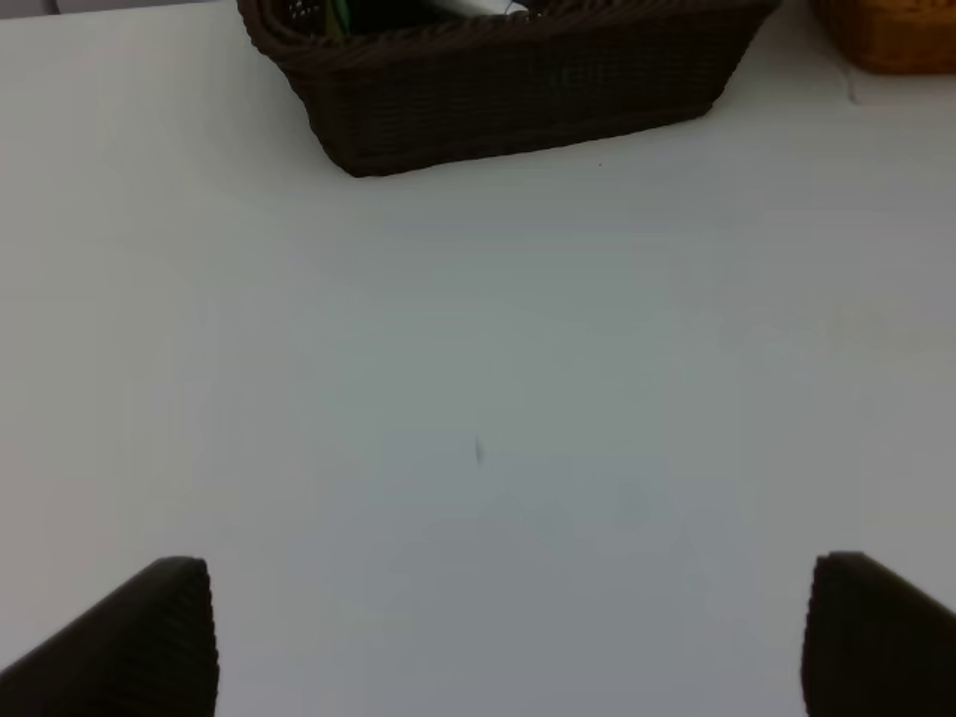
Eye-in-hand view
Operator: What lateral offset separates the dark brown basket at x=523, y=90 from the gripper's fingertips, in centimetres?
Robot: right 1.9
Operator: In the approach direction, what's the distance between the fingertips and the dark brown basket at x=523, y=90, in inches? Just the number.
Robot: 16.1
